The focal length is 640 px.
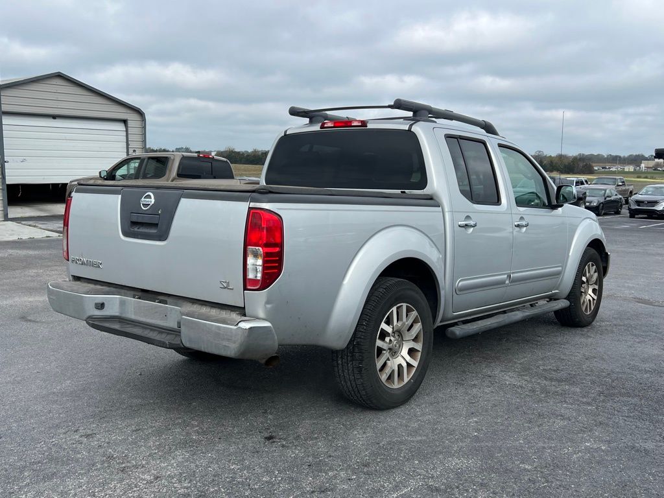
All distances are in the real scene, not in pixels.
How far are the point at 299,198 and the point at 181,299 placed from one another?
95 cm

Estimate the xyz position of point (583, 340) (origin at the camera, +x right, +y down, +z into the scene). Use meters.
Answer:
(2.41, 0.88, 6.14)

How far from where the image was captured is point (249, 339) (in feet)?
11.1

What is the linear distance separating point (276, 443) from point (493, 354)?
262cm

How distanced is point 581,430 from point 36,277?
8291 millimetres

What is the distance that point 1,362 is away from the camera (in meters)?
5.18

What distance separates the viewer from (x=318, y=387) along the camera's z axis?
4.60m

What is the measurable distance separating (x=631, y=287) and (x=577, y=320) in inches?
135

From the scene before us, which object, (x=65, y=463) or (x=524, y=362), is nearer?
(x=65, y=463)

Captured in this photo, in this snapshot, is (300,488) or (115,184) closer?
(300,488)

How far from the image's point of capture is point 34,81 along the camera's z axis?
22828 mm

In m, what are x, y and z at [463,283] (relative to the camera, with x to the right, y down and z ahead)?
(0.98, 0.26, 4.79)

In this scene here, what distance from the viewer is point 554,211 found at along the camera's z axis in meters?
6.06

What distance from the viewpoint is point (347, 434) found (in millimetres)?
3766

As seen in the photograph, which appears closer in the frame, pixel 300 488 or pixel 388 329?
pixel 300 488

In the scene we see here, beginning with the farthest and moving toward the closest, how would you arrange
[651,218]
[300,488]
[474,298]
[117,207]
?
[651,218], [474,298], [117,207], [300,488]

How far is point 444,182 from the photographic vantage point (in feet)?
15.4

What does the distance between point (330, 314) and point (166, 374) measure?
1.79m

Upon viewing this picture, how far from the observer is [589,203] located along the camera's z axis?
99.1ft

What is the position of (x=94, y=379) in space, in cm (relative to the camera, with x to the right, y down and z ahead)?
(-175, 96, 474)

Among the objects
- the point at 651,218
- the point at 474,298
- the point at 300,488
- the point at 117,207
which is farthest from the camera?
the point at 651,218

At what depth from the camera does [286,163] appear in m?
5.42

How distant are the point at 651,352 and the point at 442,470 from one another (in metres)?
3.32
